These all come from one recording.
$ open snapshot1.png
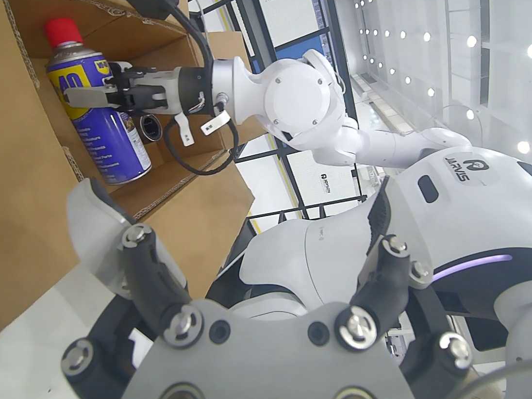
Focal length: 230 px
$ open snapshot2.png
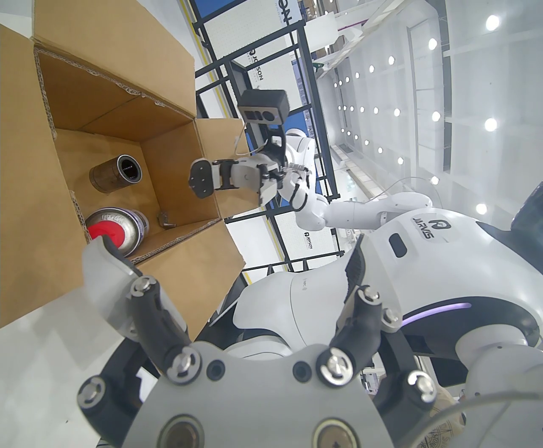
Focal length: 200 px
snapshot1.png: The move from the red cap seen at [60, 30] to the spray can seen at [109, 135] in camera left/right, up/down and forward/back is 2.8 cm to the right, 10.4 cm down and 4.6 cm forward.
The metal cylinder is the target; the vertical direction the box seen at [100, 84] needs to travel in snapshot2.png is down.
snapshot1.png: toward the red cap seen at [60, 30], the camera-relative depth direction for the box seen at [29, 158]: farther
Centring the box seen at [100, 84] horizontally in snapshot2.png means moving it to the right.
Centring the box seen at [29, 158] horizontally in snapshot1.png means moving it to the right.
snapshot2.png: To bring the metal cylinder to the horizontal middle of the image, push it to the right.
